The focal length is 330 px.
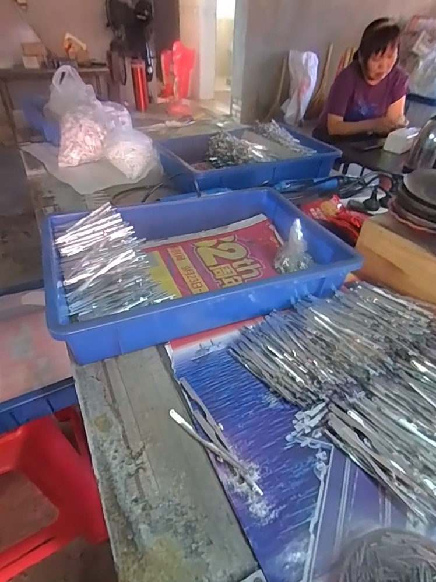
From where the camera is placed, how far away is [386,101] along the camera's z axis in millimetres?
1911

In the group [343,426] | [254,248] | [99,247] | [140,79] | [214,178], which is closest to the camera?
[343,426]

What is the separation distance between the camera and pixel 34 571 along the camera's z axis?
2.446 feet

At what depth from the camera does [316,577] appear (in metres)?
0.262

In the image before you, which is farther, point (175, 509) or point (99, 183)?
point (99, 183)

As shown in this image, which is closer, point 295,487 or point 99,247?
point 295,487

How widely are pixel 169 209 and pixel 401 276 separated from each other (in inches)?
16.47

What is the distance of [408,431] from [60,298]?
449mm

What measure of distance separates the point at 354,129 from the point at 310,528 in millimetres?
2119

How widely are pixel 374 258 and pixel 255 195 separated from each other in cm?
26.6

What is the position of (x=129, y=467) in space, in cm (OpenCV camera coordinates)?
(-8.6, 17.0, 32.0)

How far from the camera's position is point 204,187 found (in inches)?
29.67

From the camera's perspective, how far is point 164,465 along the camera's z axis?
0.323 meters

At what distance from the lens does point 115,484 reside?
30.6 centimetres

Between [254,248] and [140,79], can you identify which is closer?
[254,248]

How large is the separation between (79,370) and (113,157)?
2.193 feet

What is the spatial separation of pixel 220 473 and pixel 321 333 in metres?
0.205

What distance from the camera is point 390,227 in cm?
51.8

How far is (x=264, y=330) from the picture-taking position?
1.496ft

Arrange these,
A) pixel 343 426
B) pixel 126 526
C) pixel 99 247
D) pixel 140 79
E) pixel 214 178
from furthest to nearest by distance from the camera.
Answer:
pixel 140 79 → pixel 214 178 → pixel 99 247 → pixel 343 426 → pixel 126 526

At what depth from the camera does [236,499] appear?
0.300 metres

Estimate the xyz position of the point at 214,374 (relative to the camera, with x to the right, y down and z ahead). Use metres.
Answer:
(-0.004, 0.103, 0.411)

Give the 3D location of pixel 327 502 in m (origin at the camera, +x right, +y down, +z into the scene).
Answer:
(0.101, 0.194, 0.304)
